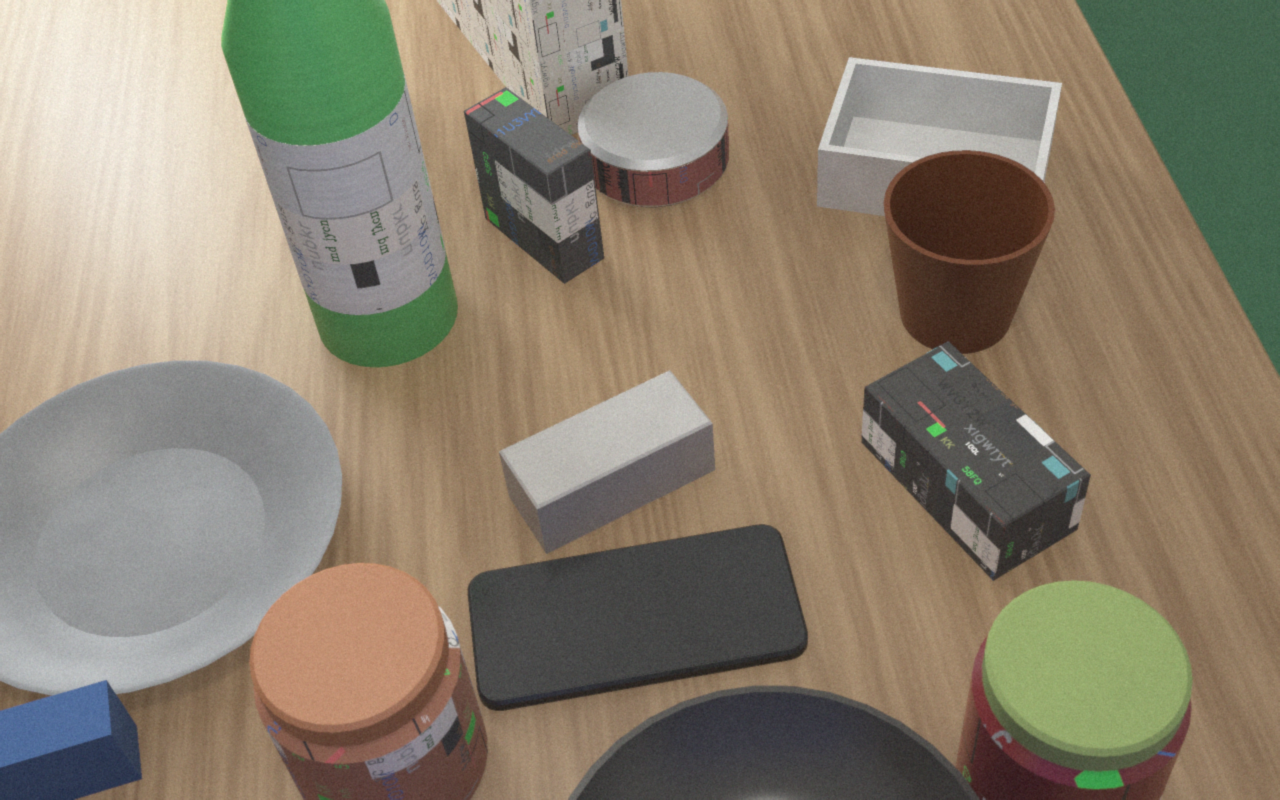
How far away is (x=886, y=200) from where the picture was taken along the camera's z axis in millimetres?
747

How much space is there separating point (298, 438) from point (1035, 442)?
0.350 m

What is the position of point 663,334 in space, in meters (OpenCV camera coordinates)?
(0.012, -0.034, 0.803)

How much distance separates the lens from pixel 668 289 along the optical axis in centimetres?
82.4

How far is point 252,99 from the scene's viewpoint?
0.679 metres

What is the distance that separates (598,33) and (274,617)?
42.2cm

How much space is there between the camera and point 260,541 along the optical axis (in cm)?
73.0

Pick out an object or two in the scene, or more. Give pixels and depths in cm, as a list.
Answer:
- box [536,184]: 78.9 cm
- jar [368,689]: 56.5 cm

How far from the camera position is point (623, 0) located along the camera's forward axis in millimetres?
998

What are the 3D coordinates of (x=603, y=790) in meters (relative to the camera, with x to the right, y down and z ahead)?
(-0.014, 0.154, 0.608)

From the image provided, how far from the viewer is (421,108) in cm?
94.1

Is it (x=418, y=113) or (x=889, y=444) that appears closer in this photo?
(x=889, y=444)

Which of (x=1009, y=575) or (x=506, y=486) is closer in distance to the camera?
(x=1009, y=575)

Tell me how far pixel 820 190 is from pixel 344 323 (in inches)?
10.63

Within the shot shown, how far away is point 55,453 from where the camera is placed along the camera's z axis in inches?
30.10

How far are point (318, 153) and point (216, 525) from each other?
18.7cm

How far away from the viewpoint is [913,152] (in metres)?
0.877

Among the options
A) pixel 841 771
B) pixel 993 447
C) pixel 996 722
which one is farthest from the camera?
pixel 993 447
